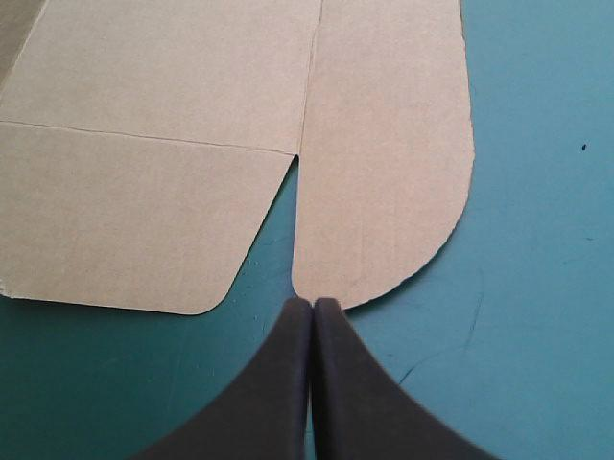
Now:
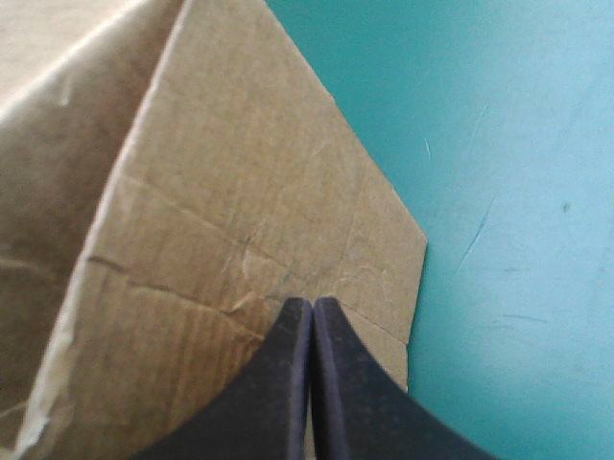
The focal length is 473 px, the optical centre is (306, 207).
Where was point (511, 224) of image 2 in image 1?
[366, 0]
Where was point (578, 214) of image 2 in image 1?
out of view
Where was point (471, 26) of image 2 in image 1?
out of view
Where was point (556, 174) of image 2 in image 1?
out of view
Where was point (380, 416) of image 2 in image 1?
on the gripper
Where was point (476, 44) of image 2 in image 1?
out of view
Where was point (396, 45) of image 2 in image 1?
out of view
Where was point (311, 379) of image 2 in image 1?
on the gripper
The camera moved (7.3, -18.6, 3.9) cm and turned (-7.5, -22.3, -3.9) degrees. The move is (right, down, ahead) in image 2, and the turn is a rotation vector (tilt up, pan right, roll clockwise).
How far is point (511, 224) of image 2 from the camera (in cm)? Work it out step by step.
Same point in image 1: (366, 0)
Lens distortion: small
Corrected for the turn = (366, 0) rotated by (7.5, 22.3, 3.9) degrees = (609, -106)
Disparity in y = -106 - 224 = -330 px
Pixels from centre = -106 - 207 = -313 px
Depth = (focal length × move down - pixels from centre × move ahead) / disparity = (473 × (-18.6) - (-313) × 3.9) / (-330) = (-8797.8 - (-1220.7)) / (-330) = -7577.1 / (-330) = 23.0 cm
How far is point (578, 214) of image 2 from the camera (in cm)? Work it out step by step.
Same point in image 1: out of view, so can't triangulate
Depth ≈ 22.1 cm
